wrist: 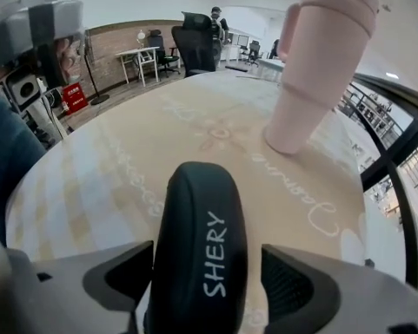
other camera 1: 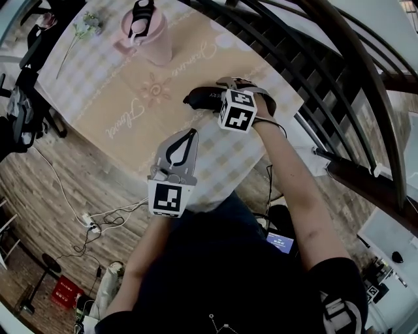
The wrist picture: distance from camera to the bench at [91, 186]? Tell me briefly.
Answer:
Close to 14.5 cm.
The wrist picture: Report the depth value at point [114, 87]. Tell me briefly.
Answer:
Approximately 212.2 cm.
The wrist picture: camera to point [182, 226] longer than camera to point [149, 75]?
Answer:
No.
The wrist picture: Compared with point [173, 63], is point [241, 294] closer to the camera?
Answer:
Yes.
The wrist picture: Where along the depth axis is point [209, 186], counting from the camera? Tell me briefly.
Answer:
About 9.6 cm.
